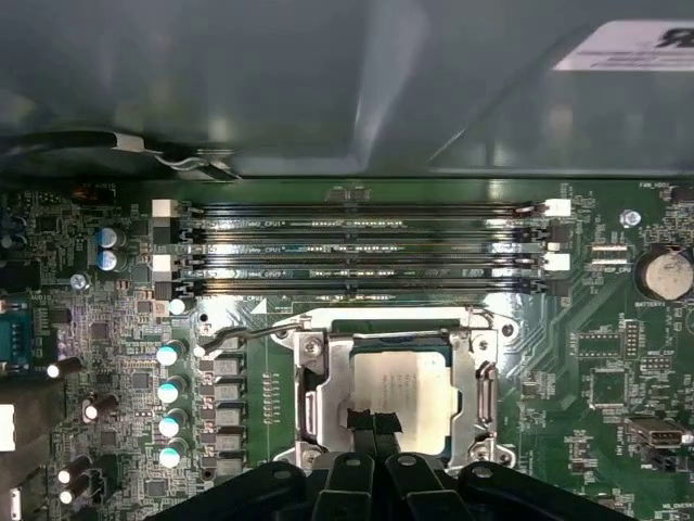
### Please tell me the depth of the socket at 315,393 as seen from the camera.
175 mm.

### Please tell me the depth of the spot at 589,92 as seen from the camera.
87 mm.

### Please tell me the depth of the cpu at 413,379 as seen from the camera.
173 mm.

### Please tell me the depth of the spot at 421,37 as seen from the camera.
68 mm.

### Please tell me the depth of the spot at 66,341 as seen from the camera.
177 mm.

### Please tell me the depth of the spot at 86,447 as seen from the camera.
179 mm.

